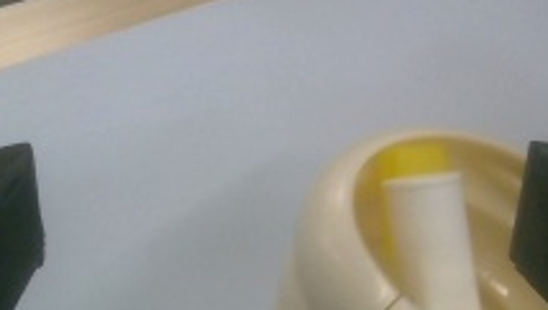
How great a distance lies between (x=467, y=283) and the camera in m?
0.176

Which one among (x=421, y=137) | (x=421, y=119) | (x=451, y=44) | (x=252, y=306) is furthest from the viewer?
(x=451, y=44)

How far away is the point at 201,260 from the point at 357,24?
0.248 metres

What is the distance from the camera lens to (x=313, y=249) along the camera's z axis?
0.521 ft

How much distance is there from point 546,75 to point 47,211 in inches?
14.07

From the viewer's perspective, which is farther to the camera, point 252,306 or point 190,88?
point 190,88

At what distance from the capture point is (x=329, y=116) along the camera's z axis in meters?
0.346

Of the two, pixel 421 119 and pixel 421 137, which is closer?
pixel 421 137

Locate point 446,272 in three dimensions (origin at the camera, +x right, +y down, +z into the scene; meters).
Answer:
(0.052, 0.036, 0.175)

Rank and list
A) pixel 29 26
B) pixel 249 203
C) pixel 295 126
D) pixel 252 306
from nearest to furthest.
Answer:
pixel 252 306 → pixel 249 203 → pixel 295 126 → pixel 29 26

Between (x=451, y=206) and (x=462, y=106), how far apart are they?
21.5cm

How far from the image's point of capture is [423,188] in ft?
0.585

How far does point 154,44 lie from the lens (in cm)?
36.8

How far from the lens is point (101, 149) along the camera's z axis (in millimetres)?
294

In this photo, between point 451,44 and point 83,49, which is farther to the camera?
point 451,44

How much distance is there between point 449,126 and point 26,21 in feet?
1.015

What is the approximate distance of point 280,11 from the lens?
425mm

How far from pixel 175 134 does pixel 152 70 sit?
0.060 metres

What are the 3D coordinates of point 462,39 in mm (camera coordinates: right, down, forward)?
(143, -89, 438)

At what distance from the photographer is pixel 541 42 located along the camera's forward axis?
0.456 metres

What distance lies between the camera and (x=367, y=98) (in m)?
0.366

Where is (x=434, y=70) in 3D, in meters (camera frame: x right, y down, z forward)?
(0.112, -0.060, 0.402)

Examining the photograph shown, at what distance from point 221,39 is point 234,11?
0.040 meters
